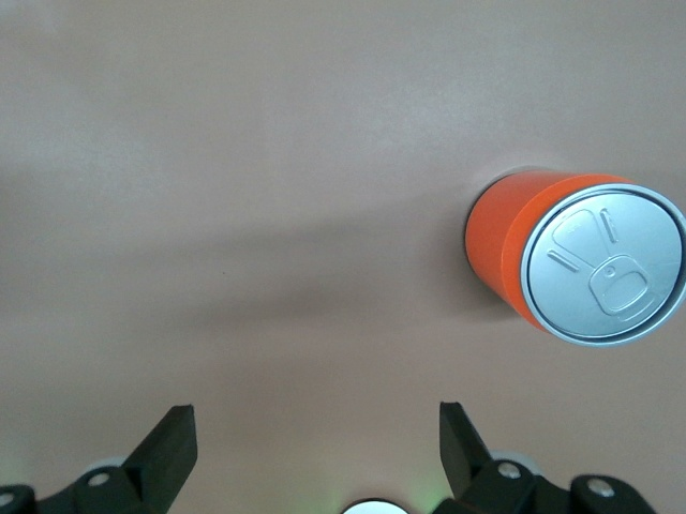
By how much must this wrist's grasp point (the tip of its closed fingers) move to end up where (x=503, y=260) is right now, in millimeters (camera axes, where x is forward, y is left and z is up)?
(279, -179, 58)

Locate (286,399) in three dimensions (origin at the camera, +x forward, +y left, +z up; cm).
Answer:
(68.4, 9.7, -23.4)

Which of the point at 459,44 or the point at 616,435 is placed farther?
the point at 616,435

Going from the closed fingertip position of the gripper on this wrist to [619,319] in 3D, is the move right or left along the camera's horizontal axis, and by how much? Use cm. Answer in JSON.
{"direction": "right", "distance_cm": 28.3}

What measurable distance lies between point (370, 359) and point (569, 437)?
35.2 centimetres

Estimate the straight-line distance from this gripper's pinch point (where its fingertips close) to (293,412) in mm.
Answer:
567

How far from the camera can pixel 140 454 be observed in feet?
0.38

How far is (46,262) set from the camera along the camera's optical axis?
65.0cm

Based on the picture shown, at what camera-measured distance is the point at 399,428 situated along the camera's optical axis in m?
0.69

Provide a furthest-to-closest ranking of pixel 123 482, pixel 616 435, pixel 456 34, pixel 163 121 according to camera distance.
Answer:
1. pixel 616 435
2. pixel 163 121
3. pixel 456 34
4. pixel 123 482

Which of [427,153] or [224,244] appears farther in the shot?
[224,244]

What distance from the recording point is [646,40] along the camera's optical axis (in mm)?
532

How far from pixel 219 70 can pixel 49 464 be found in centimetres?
74.7

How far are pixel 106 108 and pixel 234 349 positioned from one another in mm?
405

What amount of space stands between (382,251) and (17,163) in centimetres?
56.1

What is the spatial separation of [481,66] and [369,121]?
16.5 centimetres

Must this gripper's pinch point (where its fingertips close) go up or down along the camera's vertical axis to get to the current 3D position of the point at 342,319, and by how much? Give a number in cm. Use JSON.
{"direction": "down", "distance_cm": 3.5}

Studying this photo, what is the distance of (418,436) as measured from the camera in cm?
68.7

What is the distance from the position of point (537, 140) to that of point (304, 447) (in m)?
0.60

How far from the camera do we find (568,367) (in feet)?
2.11

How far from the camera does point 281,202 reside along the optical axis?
60.9cm

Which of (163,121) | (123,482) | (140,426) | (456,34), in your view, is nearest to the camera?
(123,482)

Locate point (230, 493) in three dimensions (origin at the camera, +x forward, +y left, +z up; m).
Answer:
(0.736, 0.205, -0.420)

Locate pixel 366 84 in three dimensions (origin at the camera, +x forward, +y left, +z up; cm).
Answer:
(56.5, -2.8, 23.9)

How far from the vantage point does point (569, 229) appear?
392 millimetres

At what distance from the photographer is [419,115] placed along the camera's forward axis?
1.870 feet

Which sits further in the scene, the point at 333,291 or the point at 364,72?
the point at 333,291
